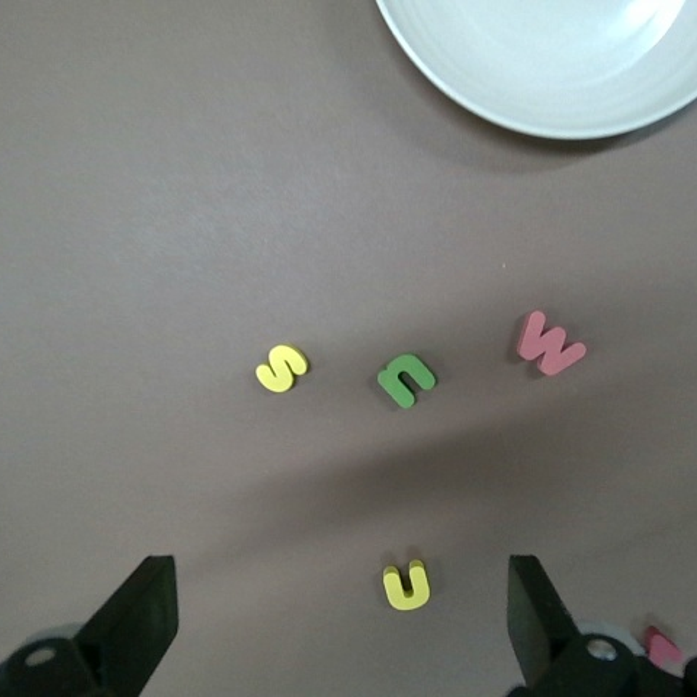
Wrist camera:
- What's the lateral misalignment of the cream plate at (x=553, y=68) relative to the jaws (centimetres)? Round it. Use a full sentence.
- Lining my fingers up with the cream plate takes a sideways move of 9 cm right.
- What is the remaining forward travel for the fingers to reach the cream plate (centimetres)? Round it. Use a full sentence.
- Moving straight along its axis, the tool tip reaches the level of the cream plate after 12 cm.
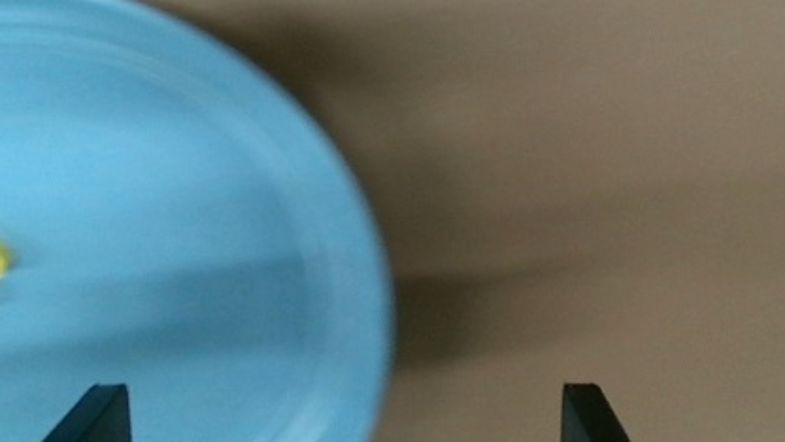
- What's the lateral misalignment of the blue plate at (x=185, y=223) relative to the jaws (centimetres)? Round it. Use a full sentence.
- Lining my fingers up with the blue plate takes a sideways move of 5 cm left.
- What is the remaining forward travel for the fingers to reach the blue plate (centimetres)? Round it. Use a full sentence.
- Moving straight along its axis, the tool tip reaches the level of the blue plate after 5 cm.
